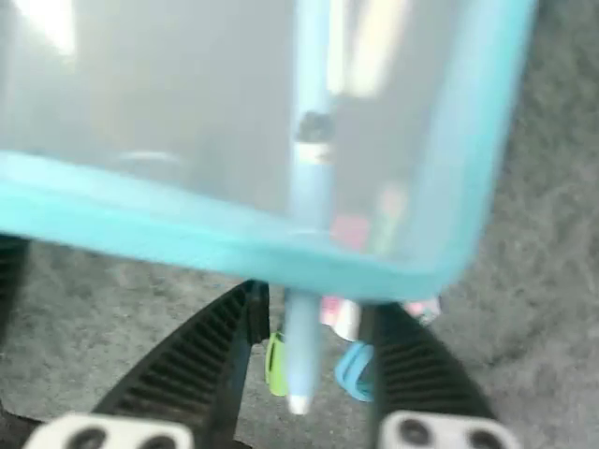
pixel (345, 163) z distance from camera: 0.17 m
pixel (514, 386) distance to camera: 0.25 m
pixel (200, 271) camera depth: 0.22 m
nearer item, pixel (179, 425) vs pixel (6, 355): pixel (179, 425)
